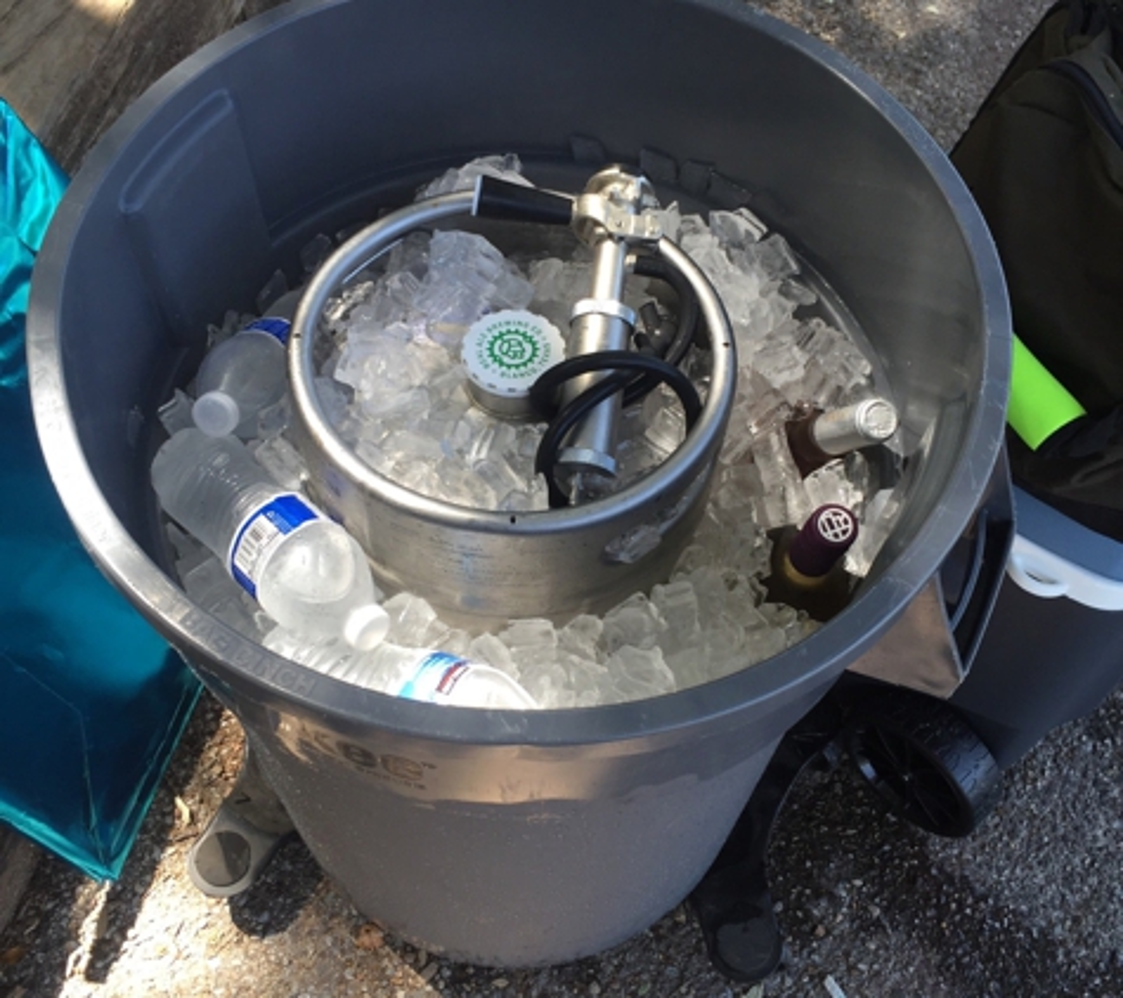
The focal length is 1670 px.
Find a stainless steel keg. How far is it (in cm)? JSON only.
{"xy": [540, 538], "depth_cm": 85.1}
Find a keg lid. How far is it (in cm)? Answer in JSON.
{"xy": [509, 360], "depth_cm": 92.1}
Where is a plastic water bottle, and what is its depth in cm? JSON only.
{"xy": [410, 672], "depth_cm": 82.9}
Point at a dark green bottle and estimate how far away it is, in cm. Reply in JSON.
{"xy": [814, 564], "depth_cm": 89.9}
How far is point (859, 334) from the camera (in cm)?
105.5
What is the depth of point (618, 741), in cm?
73.7
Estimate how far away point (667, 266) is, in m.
0.96
